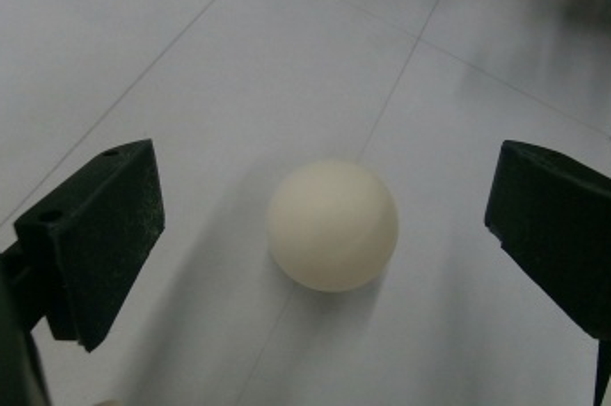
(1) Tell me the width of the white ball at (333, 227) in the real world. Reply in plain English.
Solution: Just about 4 cm.
